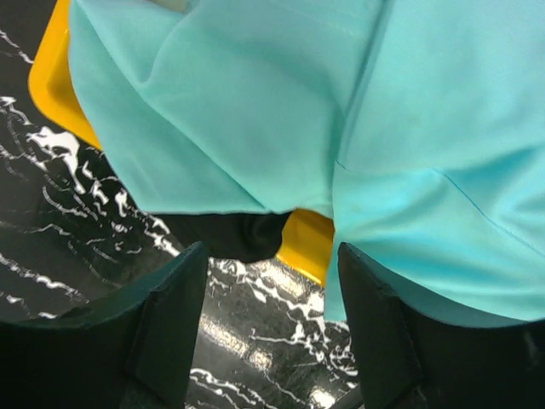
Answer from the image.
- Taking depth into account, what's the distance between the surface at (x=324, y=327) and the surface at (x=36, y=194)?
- 27.7 centimetres
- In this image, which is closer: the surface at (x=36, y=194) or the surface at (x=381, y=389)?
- The surface at (x=381, y=389)
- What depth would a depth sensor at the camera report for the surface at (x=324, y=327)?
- 31.2 centimetres
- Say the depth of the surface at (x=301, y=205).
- 20.2 centimetres
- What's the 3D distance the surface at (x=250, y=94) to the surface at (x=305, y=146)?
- 3.7 centimetres
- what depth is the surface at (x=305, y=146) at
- 17.0 centimetres
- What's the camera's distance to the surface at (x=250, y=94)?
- 15.6 centimetres
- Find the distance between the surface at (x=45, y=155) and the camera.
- 26.3 centimetres
